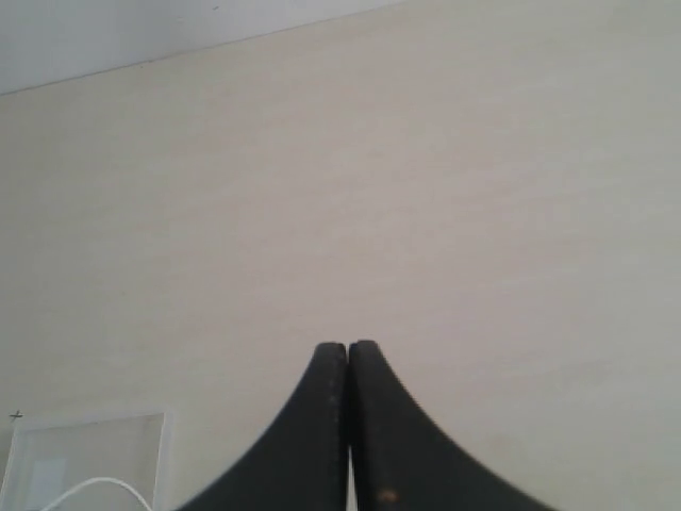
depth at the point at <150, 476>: 0.354 meters
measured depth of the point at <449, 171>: 0.452 meters
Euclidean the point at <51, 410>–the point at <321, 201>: 0.263 meters
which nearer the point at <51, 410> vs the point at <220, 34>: The point at <51, 410>
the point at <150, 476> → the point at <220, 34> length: 0.471 meters
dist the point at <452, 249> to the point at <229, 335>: 0.185 meters
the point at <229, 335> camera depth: 0.402 meters
